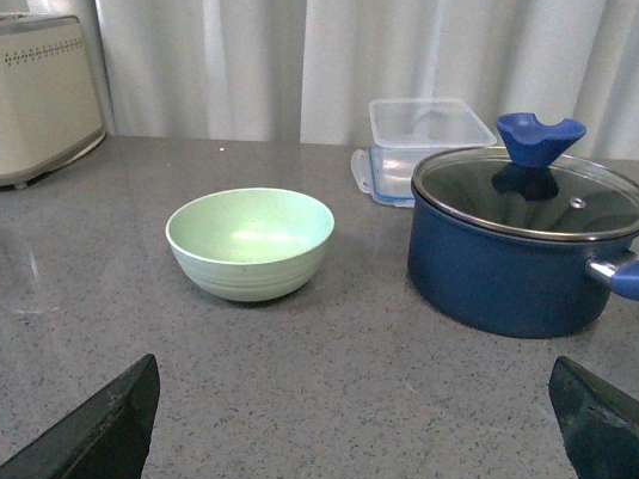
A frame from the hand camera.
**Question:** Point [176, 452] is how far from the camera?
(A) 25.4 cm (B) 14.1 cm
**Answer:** A

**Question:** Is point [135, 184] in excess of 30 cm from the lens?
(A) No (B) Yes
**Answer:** B

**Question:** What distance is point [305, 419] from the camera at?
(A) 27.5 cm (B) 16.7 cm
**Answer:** A

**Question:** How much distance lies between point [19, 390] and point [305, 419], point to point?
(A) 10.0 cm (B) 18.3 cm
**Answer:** B

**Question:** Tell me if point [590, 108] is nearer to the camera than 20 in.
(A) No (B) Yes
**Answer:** A

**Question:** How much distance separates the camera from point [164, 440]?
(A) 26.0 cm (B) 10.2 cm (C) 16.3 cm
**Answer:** A

